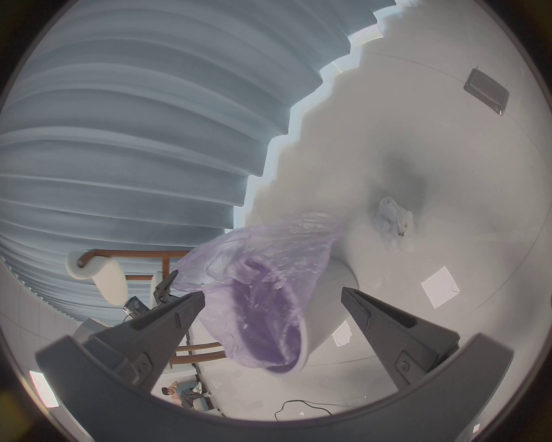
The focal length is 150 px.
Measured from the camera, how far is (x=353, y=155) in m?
0.347

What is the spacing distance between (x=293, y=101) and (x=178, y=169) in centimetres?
53.6

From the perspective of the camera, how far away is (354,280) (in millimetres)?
320

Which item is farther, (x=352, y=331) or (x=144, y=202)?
(x=144, y=202)

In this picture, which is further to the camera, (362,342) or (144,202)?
(144,202)

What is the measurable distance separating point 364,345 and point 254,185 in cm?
74.9

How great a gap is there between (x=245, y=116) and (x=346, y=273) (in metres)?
0.585

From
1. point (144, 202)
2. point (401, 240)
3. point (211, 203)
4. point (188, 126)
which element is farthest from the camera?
point (211, 203)

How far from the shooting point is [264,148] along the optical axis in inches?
23.38

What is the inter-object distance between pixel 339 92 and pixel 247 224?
0.681 metres

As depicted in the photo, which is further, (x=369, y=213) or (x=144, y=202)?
(x=144, y=202)

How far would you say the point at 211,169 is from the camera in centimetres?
59.9

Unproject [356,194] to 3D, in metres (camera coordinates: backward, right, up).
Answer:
(-0.345, 0.205, 0.070)

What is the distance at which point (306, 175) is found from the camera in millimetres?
476

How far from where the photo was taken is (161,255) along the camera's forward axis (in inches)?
19.00

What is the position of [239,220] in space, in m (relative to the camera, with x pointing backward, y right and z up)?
(-0.820, -0.203, 0.014)

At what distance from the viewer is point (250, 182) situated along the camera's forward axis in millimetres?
751

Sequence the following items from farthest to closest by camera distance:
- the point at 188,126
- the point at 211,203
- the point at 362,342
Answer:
the point at 211,203 > the point at 188,126 > the point at 362,342

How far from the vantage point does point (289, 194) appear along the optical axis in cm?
53.0

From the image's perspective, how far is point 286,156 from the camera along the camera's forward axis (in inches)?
21.95

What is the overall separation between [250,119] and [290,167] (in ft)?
0.774

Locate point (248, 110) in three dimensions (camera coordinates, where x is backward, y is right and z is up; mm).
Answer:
(-405, -87, 362)

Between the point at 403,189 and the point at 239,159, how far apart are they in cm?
53.6
